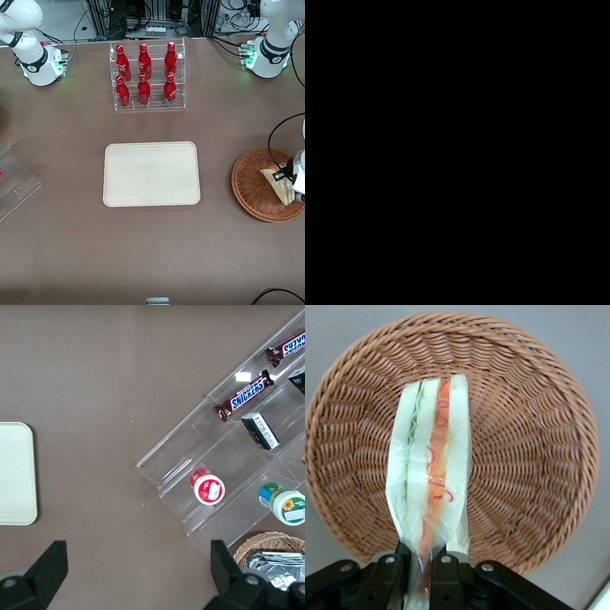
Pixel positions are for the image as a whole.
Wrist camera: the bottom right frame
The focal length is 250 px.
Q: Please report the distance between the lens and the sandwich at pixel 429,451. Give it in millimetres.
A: Somewhere near 145 mm.
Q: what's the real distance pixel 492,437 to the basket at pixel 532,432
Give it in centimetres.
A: Roughly 4.4 cm.
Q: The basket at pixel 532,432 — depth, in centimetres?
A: About 27.3 cm.
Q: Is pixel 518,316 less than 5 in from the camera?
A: No
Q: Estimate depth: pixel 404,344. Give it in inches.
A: Depth: 8.6 in.
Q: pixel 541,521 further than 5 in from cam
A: Yes
